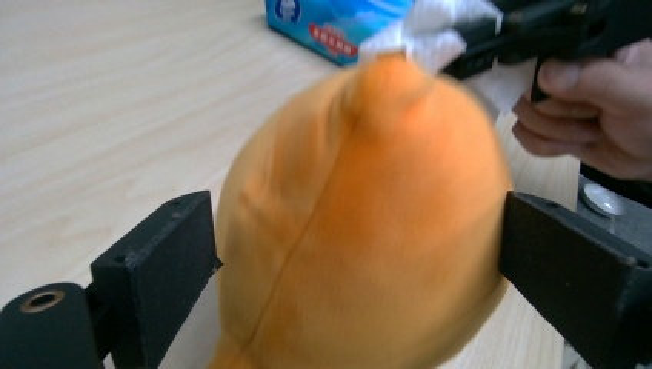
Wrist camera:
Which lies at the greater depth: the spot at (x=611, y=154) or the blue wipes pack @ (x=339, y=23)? the blue wipes pack @ (x=339, y=23)
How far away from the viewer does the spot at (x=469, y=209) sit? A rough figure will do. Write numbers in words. nine centimetres
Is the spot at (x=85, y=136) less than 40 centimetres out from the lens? yes
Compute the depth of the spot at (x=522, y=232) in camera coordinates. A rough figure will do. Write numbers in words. nine centimetres
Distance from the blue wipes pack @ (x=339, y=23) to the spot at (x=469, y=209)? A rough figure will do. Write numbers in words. twenty-nine centimetres
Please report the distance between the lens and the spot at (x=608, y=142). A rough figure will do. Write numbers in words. twenty centimetres
